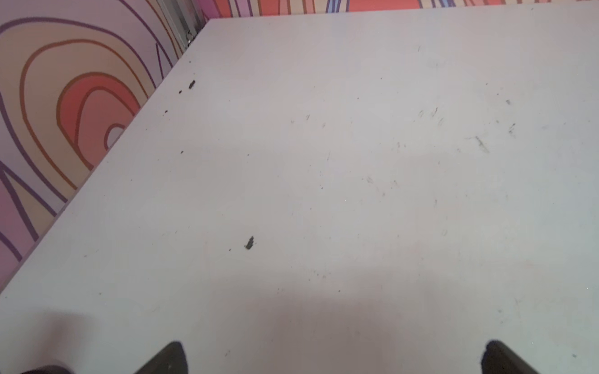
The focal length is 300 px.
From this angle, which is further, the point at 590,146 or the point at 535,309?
the point at 590,146

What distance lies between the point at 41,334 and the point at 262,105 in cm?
21.0

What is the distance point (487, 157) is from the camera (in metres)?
0.199

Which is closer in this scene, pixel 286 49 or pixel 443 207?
pixel 443 207

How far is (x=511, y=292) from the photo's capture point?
14.7 cm

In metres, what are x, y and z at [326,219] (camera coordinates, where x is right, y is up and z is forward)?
(0.019, -0.020, 0.198)

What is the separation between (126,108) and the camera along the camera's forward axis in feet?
1.218

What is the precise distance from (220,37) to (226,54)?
0.042 metres

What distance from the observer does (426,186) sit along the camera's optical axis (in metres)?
0.196

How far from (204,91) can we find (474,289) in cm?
28.4

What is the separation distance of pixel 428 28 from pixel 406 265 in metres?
0.261

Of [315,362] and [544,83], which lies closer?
[315,362]

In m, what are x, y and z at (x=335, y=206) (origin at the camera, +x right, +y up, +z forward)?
(0.025, -0.012, 0.202)

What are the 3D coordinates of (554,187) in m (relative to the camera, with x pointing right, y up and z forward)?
(0.162, 0.000, 0.175)

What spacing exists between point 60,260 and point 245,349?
0.148 metres

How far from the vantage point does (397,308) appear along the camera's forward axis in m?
0.156

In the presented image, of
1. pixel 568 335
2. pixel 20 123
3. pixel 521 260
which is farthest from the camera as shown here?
pixel 20 123

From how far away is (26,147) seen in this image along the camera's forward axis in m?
0.285

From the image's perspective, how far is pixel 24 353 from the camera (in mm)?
186

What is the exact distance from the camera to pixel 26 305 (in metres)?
0.206

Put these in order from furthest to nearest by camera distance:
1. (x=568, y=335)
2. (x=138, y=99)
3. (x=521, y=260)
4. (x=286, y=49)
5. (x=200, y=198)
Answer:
1. (x=138, y=99)
2. (x=286, y=49)
3. (x=200, y=198)
4. (x=521, y=260)
5. (x=568, y=335)

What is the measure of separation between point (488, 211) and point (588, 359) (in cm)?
8.1

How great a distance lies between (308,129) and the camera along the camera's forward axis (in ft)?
0.829
